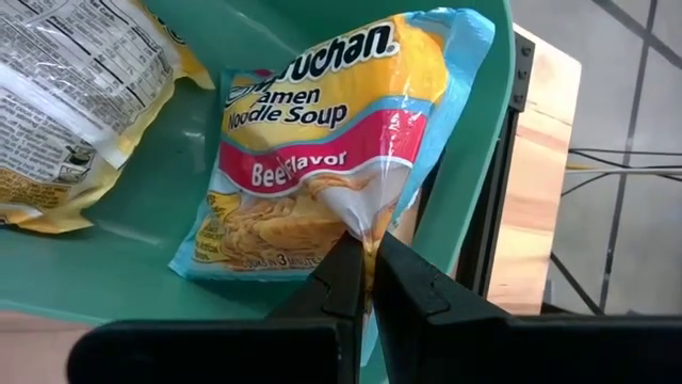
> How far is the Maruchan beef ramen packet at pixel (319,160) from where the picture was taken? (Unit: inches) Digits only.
4.2
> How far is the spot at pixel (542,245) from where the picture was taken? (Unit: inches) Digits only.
13.6
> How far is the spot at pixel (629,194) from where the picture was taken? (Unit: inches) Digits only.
81.5
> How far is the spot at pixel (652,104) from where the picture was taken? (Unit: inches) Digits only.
84.4
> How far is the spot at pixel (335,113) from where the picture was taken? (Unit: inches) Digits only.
4.3
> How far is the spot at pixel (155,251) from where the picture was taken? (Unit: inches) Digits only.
7.4
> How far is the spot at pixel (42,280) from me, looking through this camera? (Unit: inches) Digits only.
4.9
